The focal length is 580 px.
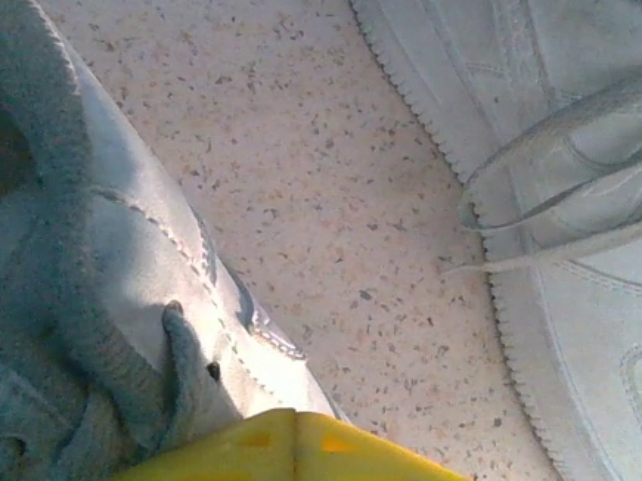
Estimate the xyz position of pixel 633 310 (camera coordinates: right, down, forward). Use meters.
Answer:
(0.101, 0.023, 0.191)

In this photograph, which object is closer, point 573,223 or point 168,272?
point 168,272

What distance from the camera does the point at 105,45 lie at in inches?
7.36

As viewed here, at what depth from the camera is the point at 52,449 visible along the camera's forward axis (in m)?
0.067

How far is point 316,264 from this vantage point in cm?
20.6

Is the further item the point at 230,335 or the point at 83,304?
the point at 230,335

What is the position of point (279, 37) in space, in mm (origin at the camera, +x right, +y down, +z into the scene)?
(-16, -77, 218)

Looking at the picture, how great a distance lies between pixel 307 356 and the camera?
198 millimetres

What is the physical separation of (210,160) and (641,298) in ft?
0.487

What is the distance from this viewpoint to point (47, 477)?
6.9cm

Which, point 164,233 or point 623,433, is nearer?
point 164,233

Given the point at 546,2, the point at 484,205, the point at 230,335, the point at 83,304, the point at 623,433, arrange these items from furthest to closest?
the point at 484,205 → the point at 623,433 → the point at 546,2 → the point at 230,335 → the point at 83,304

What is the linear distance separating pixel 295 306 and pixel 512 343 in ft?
0.298

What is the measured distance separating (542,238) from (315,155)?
0.285 feet

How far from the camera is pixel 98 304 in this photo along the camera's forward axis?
68mm

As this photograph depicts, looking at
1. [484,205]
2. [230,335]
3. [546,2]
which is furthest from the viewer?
[484,205]

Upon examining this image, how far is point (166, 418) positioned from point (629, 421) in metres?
0.178

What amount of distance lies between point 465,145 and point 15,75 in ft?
0.597

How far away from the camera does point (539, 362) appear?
0.726 feet

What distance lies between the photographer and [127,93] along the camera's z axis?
187 mm

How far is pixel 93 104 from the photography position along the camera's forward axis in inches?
3.03

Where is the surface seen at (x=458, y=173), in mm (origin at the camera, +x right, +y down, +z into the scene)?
(56, -27, 238)
